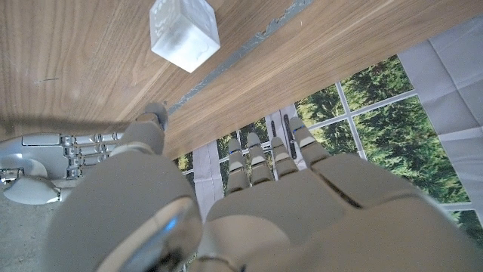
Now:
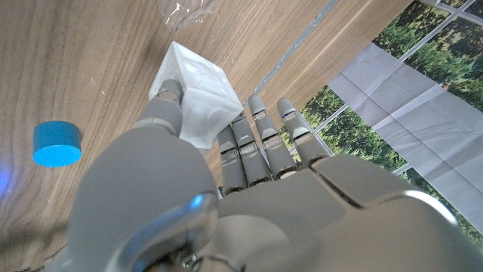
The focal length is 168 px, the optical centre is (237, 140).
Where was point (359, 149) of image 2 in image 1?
[402, 158]
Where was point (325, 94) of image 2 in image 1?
[388, 68]
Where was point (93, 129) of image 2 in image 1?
out of view
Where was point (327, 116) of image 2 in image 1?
[377, 100]
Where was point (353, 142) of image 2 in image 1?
[399, 146]
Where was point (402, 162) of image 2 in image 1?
[462, 198]
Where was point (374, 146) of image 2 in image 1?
[428, 162]
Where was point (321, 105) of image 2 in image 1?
[376, 82]
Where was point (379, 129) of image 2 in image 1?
[449, 142]
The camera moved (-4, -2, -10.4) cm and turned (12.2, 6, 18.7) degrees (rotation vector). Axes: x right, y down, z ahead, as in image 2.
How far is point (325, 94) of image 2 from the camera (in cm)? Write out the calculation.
Match in image 1: (388, 68)
Lens distortion: small, but non-square pixels can throw off triangulation
Depth by eye: about 53.2 cm
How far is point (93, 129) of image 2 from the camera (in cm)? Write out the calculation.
Match in image 1: out of view, so can't triangulate
Depth by eye: about 23.4 cm
